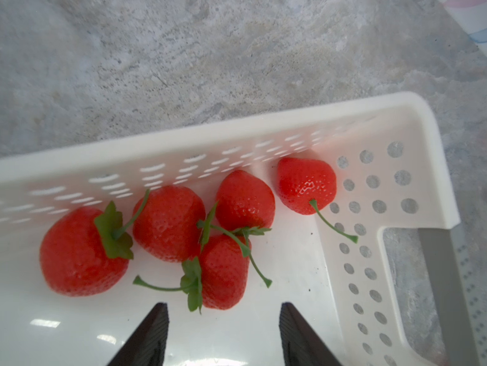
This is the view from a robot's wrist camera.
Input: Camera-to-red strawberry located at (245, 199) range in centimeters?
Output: 12.1
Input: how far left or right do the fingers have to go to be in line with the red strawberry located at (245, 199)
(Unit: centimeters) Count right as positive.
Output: 1.2
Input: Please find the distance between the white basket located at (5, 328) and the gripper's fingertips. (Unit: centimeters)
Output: 11.7
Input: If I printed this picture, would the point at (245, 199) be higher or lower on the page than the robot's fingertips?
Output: higher
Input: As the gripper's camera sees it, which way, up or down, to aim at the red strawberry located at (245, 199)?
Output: up
